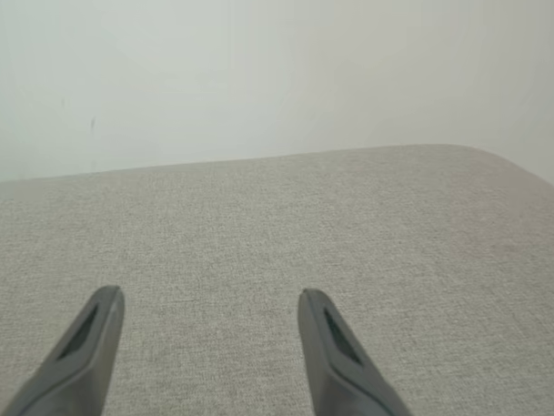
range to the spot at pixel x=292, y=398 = 19.4 centimetres
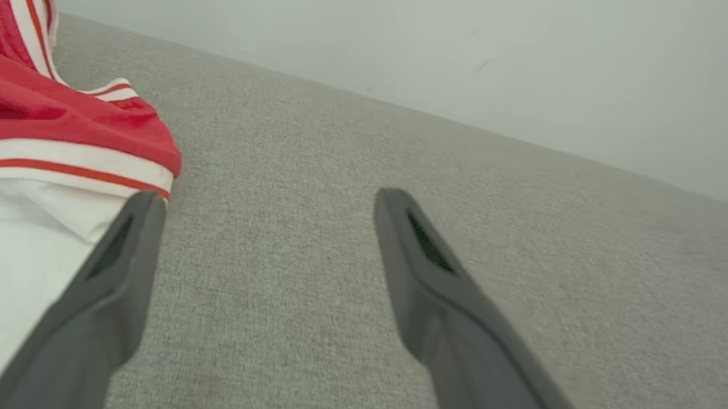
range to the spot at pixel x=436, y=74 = 66.3 centimetres
